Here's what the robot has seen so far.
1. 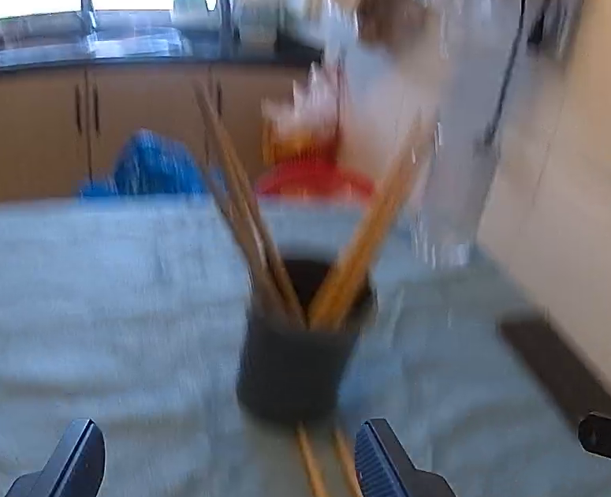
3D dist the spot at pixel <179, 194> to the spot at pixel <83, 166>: 69cm
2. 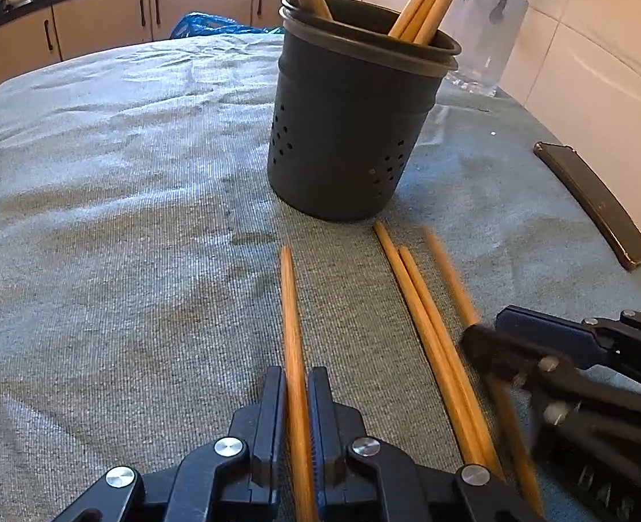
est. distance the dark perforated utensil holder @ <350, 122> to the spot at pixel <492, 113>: 30cm
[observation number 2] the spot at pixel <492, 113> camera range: 35cm
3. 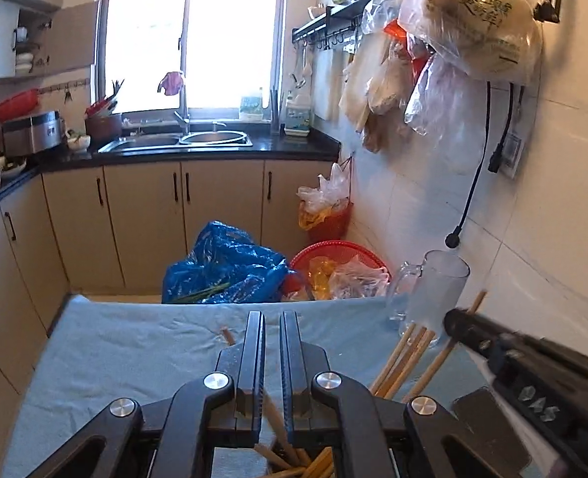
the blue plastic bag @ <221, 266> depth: 85cm
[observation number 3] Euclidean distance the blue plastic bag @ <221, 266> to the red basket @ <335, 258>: 37cm
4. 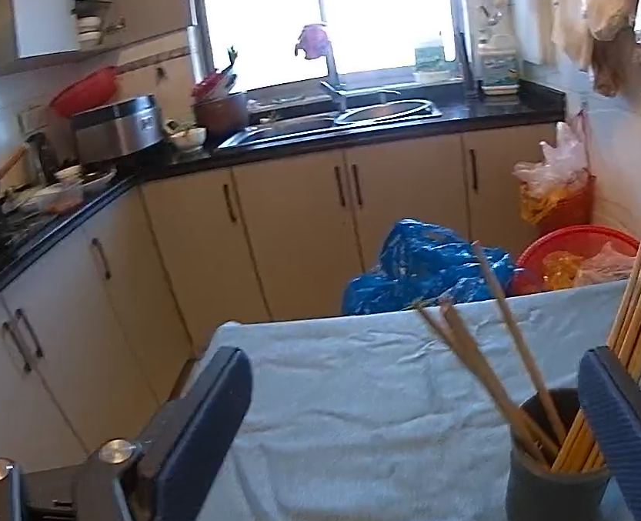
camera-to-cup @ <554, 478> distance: 25cm
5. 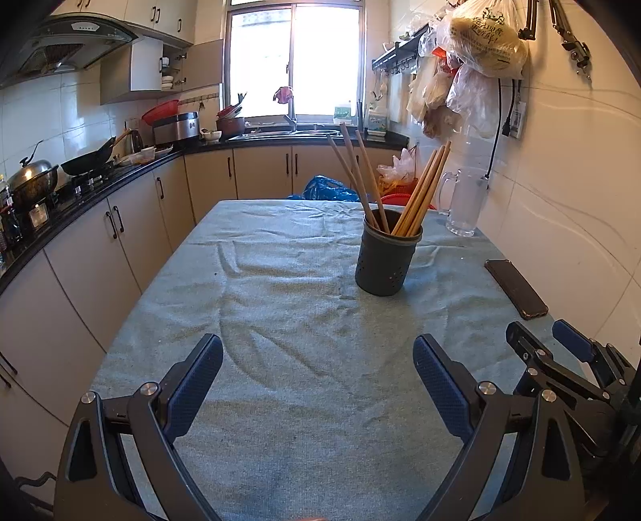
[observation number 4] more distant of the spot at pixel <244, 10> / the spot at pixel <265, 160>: The spot at pixel <244, 10>
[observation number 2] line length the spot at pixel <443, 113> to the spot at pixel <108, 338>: 33cm
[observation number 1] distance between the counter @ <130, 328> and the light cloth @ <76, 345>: 5cm
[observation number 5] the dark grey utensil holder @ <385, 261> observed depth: 32cm
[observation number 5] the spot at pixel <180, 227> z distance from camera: 142cm
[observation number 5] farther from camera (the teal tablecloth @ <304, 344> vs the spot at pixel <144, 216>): The spot at pixel <144, 216>
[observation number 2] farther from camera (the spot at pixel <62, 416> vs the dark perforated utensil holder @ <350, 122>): The dark perforated utensil holder @ <350, 122>
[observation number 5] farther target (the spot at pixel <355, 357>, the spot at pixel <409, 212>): The spot at pixel <409, 212>
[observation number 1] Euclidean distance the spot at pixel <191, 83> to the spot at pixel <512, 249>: 105cm
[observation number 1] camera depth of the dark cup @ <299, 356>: 29cm
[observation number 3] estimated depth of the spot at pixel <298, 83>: 157cm
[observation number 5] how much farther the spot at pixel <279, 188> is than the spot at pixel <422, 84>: 64cm
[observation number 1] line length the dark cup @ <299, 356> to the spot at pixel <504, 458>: 19cm
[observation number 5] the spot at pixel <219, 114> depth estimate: 148cm
